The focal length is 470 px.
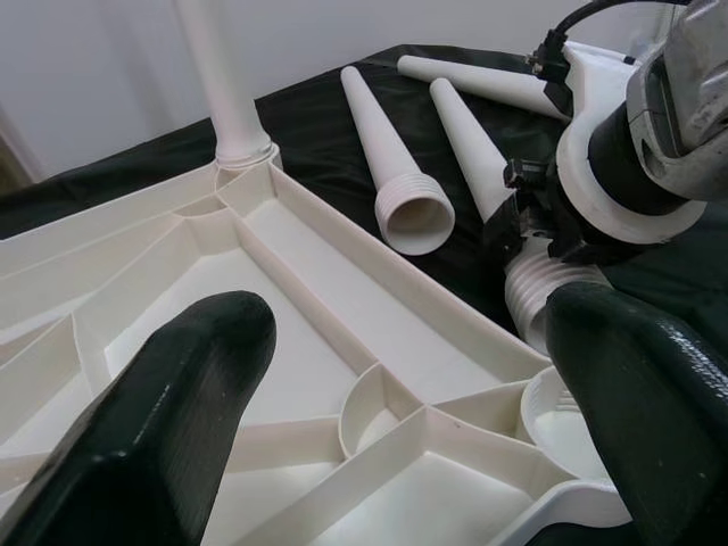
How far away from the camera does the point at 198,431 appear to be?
0.067 m

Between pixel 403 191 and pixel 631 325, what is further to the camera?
pixel 403 191

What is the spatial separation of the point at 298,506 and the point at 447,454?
60mm

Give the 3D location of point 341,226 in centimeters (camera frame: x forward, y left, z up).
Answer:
(29.7, 1.7, 3.0)

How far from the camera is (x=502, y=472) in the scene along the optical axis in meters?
0.169

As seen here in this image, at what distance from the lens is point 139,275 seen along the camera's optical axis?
0.283 m

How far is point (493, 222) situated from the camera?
0.924ft

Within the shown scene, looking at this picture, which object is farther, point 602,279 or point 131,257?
point 131,257

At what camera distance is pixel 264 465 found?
18.6 cm

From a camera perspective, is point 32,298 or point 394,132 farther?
point 394,132

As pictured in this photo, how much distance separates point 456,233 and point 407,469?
0.196 metres

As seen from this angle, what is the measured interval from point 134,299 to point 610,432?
0.270 meters

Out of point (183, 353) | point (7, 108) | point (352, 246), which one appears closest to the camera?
point (183, 353)

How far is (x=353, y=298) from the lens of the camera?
0.262 m

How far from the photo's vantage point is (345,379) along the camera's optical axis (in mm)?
223

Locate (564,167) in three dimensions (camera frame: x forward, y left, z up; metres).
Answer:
(0.211, -0.090, 0.048)

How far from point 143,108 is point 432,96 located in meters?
0.370

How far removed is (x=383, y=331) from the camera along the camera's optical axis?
237 mm

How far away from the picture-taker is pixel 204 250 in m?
0.326

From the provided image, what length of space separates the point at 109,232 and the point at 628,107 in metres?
0.313

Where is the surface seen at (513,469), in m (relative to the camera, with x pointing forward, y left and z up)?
(0.167, -0.053, -0.071)

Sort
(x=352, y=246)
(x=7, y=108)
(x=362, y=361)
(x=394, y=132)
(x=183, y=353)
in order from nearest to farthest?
(x=183, y=353) → (x=362, y=361) → (x=352, y=246) → (x=394, y=132) → (x=7, y=108)

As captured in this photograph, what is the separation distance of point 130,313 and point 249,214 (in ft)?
0.400
